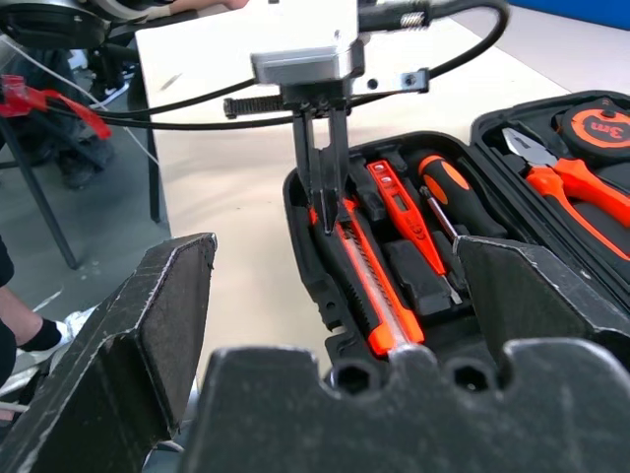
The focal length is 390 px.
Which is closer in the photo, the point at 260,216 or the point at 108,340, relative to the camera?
the point at 108,340

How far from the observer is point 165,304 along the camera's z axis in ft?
0.218

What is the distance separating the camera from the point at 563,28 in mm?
445

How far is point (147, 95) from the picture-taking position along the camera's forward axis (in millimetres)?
433

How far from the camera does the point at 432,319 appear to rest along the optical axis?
0.692ft

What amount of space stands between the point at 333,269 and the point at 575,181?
0.169m

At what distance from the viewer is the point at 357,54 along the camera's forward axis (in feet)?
0.523

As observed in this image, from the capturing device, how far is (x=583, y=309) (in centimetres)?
6.0

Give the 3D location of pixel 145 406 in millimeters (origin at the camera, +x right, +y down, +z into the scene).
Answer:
(-27, 28, 62)

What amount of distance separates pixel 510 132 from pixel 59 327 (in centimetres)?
114.4

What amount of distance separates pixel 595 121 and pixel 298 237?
0.771ft

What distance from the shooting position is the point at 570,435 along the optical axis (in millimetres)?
41

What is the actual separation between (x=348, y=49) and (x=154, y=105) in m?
0.328

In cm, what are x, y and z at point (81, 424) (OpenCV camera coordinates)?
(-3.1, 2.6, 5.2)

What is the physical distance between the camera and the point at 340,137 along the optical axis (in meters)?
0.210

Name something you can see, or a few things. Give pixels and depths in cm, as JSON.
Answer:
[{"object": "black-and-orange screwdriver", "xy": [448, 188], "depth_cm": 25.9}]

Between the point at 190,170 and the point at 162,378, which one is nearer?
the point at 162,378

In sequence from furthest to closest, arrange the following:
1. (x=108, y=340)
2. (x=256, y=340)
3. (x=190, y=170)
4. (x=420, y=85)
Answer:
(x=190, y=170)
(x=256, y=340)
(x=420, y=85)
(x=108, y=340)
